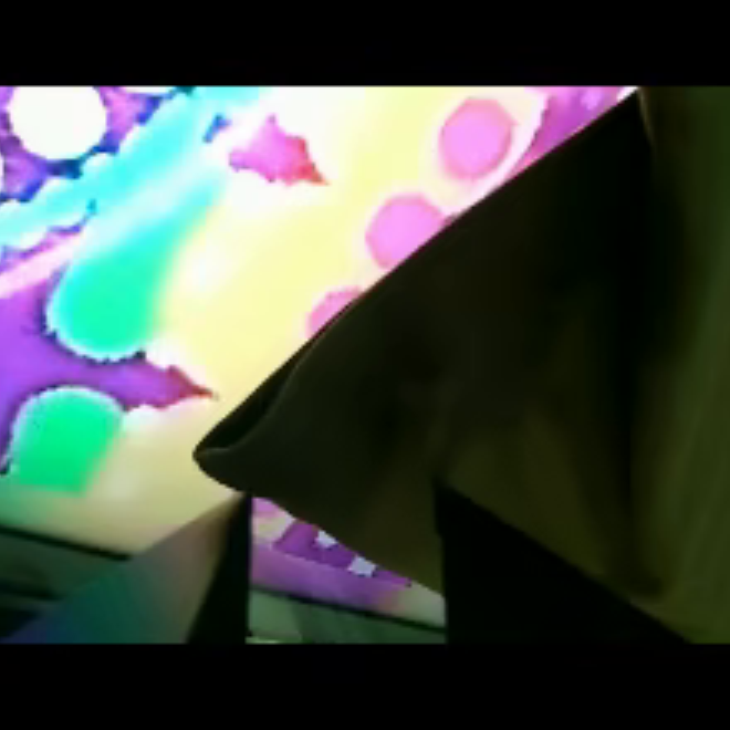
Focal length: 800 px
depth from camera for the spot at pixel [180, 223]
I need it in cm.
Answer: 16.3
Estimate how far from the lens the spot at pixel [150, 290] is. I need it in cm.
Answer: 16.9
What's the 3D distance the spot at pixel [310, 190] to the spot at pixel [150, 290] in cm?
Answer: 4.0
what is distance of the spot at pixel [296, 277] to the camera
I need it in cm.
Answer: 17.8
